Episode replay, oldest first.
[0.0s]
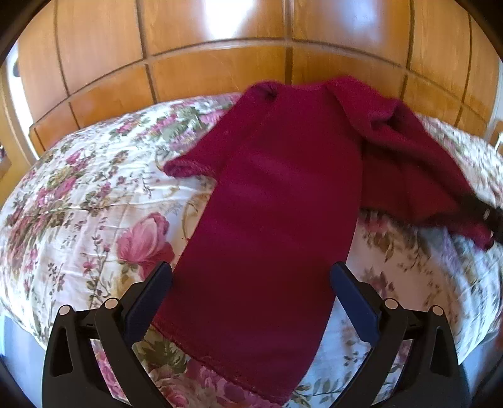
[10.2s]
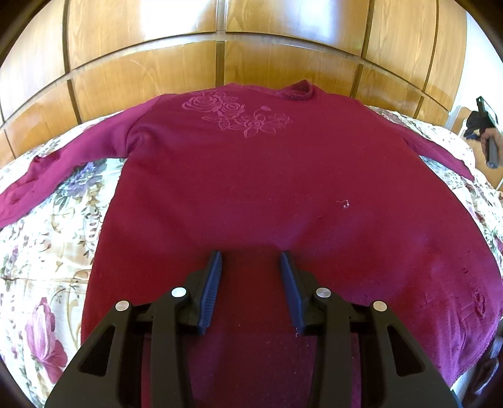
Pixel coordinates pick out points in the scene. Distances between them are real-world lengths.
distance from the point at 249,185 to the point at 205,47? roughly 0.380 m
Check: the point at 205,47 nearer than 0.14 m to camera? no
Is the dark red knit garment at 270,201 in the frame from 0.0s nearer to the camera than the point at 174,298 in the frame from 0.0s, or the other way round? the point at 174,298 in the frame from 0.0s
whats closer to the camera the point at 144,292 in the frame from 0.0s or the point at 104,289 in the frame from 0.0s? the point at 144,292 in the frame from 0.0s
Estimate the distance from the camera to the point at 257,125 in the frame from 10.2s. roughly 0.202 m
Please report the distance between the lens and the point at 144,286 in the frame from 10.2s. roughly 0.089 m
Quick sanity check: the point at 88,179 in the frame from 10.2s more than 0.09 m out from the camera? yes
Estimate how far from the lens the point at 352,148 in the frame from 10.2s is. roughly 0.187 m
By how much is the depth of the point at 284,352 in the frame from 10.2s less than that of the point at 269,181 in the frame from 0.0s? 0.058 m
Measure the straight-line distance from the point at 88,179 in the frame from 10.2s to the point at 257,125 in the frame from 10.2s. roughly 0.203 m
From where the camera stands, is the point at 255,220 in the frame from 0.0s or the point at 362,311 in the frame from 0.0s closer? the point at 362,311 in the frame from 0.0s
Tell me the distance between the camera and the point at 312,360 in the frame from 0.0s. roughly 0.068 m
